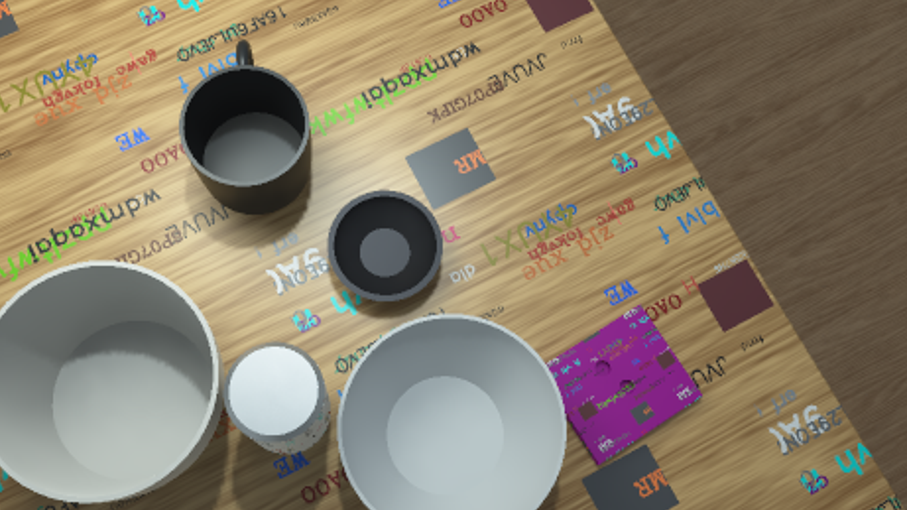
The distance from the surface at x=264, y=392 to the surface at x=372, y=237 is 19.7 centimetres.
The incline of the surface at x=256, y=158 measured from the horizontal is 0 deg.
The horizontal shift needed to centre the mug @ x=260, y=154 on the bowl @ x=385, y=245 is 13.0 centimetres.
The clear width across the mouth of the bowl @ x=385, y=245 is 8.1 centimetres.
